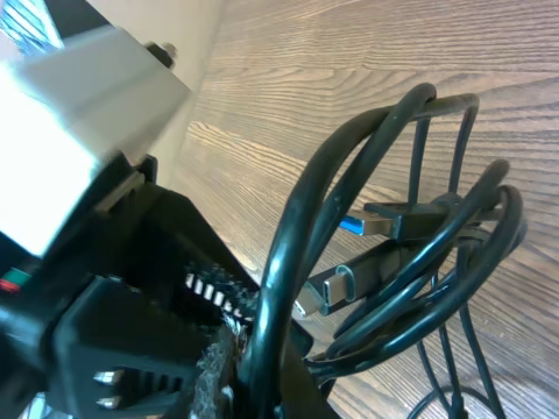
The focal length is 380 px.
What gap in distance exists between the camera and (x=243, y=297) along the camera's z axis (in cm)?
13.8

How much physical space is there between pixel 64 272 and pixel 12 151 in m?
0.04

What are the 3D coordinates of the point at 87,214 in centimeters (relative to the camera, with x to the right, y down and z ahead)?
(-6.4, 0.2, 12.4)

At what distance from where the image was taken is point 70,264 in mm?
111

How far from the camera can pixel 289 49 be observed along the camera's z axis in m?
0.58

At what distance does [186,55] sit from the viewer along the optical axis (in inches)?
33.86

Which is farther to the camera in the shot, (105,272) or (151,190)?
(151,190)

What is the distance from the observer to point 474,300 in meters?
0.29

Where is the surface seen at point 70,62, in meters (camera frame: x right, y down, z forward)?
(-0.044, -0.031, 0.078)

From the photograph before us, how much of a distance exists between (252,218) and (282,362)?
498 mm

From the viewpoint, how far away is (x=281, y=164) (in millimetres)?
535

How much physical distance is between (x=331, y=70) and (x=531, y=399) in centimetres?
39.9

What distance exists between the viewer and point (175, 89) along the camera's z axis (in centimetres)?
9.6

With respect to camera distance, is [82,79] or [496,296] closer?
[82,79]

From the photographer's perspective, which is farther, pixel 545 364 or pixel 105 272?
pixel 545 364

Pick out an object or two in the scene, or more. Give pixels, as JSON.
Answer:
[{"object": "cables", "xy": [383, 268]}]

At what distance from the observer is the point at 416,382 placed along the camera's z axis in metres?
0.31

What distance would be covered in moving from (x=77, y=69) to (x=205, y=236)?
0.250 feet
